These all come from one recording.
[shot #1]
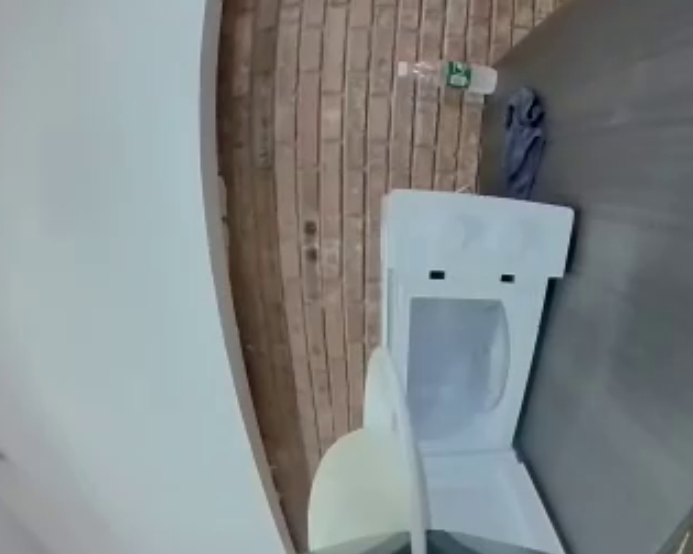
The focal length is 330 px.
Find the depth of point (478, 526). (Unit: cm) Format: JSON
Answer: {"result_cm": 36.5}
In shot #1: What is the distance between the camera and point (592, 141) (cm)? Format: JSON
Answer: {"result_cm": 36.5}
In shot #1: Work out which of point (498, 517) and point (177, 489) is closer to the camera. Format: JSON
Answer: {"result": "point (498, 517)"}
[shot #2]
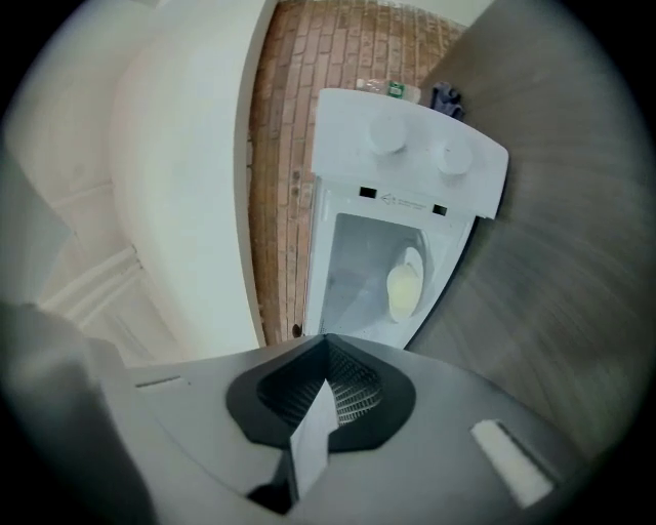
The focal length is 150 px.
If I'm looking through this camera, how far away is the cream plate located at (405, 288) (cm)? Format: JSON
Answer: {"result_cm": 29.9}
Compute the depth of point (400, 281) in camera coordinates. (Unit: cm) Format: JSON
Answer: {"result_cm": 31.1}
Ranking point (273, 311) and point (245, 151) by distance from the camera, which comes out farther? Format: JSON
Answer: {"result": "point (273, 311)"}
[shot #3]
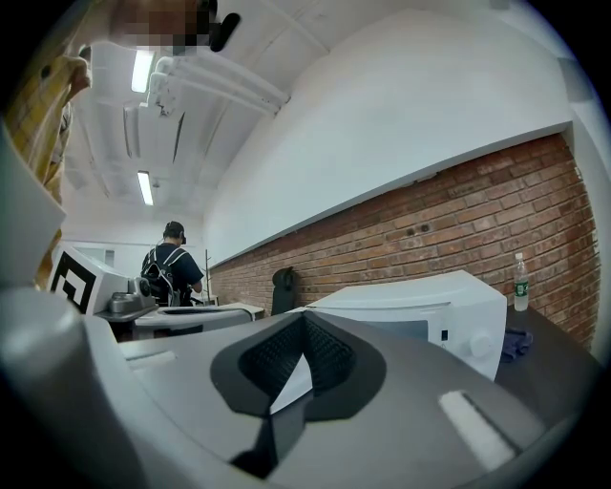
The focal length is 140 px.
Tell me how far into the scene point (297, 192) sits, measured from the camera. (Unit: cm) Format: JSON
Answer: {"result_cm": 98.7}
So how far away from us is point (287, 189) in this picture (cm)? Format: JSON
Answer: {"result_cm": 106.2}
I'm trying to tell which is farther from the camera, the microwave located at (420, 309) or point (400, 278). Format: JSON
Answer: {"result": "point (400, 278)"}
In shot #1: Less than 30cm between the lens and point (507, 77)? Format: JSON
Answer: {"result": false}
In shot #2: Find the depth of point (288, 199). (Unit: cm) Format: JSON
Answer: {"result_cm": 67.1}
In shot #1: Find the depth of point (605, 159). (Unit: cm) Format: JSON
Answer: {"result_cm": 33.7}
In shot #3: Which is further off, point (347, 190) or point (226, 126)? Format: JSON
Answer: {"result": "point (226, 126)"}
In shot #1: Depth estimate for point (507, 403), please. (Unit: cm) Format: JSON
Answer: {"result_cm": 48.6}
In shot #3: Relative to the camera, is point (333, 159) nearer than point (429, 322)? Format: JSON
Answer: {"result": false}
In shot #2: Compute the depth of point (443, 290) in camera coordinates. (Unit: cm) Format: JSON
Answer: {"result_cm": 24.4}
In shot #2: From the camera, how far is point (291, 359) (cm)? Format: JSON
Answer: {"result_cm": 7.1}
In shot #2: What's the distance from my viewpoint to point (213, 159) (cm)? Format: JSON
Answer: {"result_cm": 48.9}
